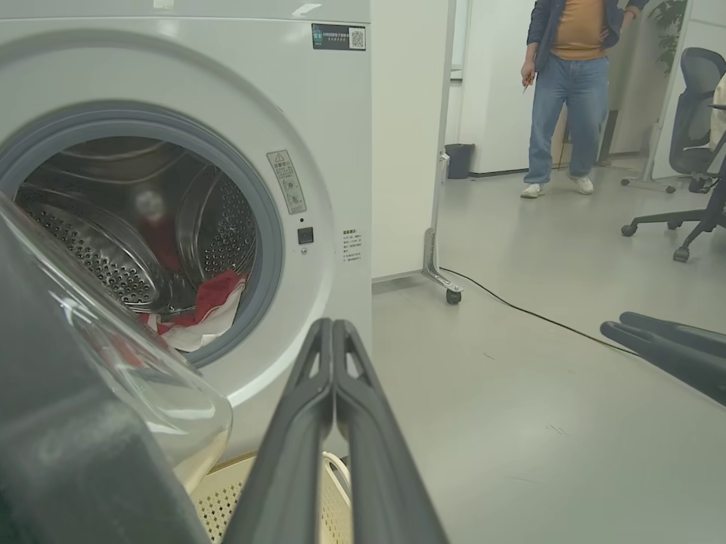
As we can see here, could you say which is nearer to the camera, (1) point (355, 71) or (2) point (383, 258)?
(1) point (355, 71)

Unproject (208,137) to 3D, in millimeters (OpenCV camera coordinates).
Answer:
(-157, -138, 368)

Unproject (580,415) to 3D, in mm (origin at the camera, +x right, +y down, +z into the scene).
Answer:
(472, 314, 828)

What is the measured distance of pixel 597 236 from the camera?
187.7cm

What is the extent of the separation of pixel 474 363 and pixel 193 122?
2.876 ft

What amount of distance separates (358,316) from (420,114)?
2.532ft

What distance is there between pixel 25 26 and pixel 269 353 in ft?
1.325

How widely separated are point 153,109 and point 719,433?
3.838ft

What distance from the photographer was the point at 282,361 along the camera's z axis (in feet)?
1.631

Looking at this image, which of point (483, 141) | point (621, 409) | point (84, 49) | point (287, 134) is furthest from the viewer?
point (483, 141)

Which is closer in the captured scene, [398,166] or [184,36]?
[184,36]

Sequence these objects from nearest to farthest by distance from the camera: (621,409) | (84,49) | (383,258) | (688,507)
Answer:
(84,49) → (688,507) → (621,409) → (383,258)

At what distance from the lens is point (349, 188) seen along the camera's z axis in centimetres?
43.9

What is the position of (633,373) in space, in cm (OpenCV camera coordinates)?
(68.5, 25.9, 97.8)

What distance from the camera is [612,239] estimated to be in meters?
1.820

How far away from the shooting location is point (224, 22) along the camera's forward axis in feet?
1.042

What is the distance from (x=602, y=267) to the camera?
5.092 ft

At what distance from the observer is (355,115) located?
1.327 feet

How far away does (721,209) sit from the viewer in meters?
1.574

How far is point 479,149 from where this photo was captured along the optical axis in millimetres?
2775

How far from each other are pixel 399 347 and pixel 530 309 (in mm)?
484

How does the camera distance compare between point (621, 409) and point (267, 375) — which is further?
point (621, 409)

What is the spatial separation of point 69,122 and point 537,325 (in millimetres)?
1209
